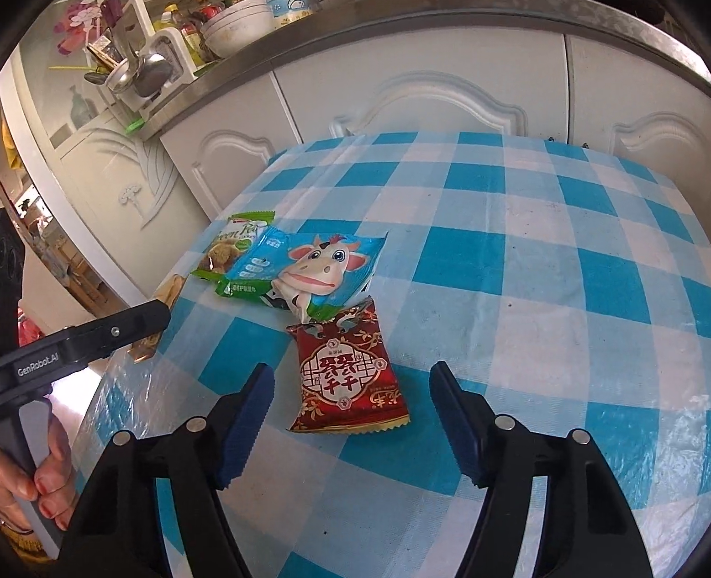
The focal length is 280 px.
Taking depth into account, pixel (387, 315) and the cow packet located at (317, 272) are 4.8 cm apart.
The table located at (559, 277) lies at roughly 14.3 cm from the camera.
The extra depth of the cow packet located at (317, 272) over the red snack packet located at (346, 373) is 4.1 cm.
The z-distance from the camera to pixel (387, 315) is 16.1 cm.
